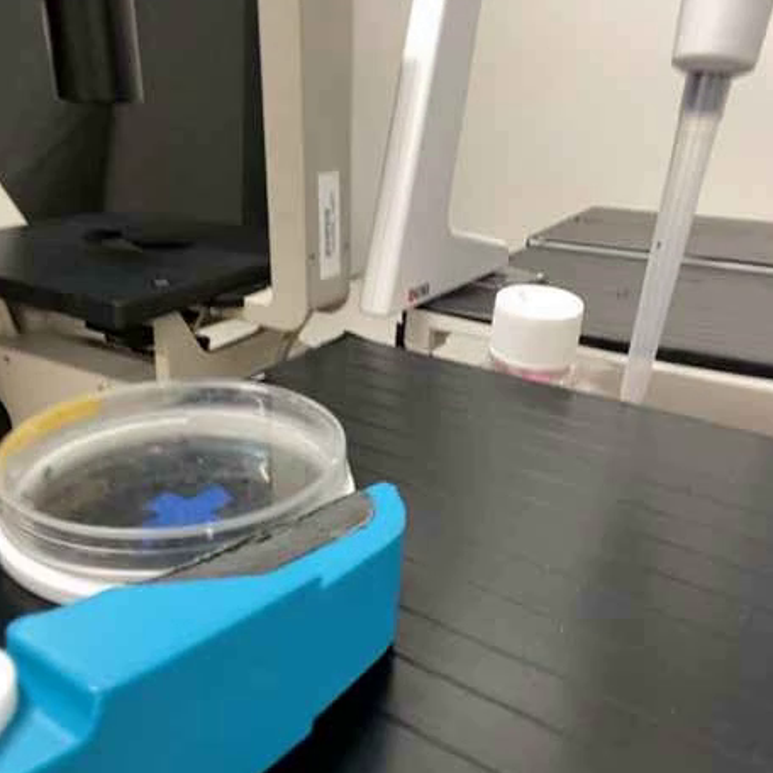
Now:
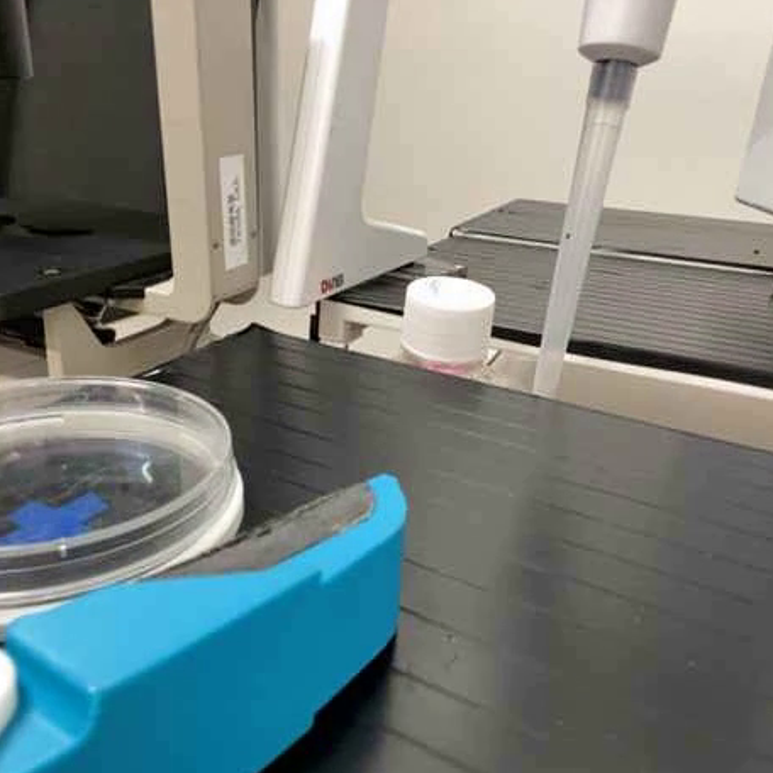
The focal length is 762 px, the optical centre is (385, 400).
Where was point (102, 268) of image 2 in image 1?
[207, 279]
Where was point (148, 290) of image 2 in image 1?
[247, 299]
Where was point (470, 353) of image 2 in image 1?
[558, 360]
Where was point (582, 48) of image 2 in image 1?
[675, 59]
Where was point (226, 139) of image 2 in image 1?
[324, 157]
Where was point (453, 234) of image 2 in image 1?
[531, 244]
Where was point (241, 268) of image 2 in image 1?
[334, 278]
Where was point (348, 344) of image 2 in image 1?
[433, 351]
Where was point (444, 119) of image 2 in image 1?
[519, 130]
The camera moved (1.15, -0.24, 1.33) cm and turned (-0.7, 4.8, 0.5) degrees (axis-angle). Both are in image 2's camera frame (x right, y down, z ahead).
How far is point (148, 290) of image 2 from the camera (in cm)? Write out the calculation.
Match in image 1: (247, 299)
Lens distortion: small
Corrected for the turn = (247, 299) rotated by (0.7, -4.8, -0.5) degrees = (179, 289)
Parallax in x = 179 - 148 = 31 px
Pixels from centre = 179 - 385 = -206 px
Depth = (focal length * move right - pixels from centre * move ahead) / parallax = (762 * 1.15 - (-206) * 1.33) / 31 = (876.3 - (-273.98)) / 31 = 1150.28 / 31 = 37.1 cm
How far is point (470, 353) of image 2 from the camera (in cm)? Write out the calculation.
Match in image 1: (558, 360)
Lens distortion: small
Corrected for the turn = (558, 360) rotated by (0.7, -4.8, -0.5) degrees = (492, 350)
Parallax in x = 492 - 470 = 22 px
Pixels from centre = 492 - 385 = 107 px
Depth = (focal length * move right - pixels from centre * move ahead) / parallax = (762 * 1.15 - 107 * 1.33) / 22 = (876.3 - 142.31) / 22 = 733.99 / 22 = 33.4 cm
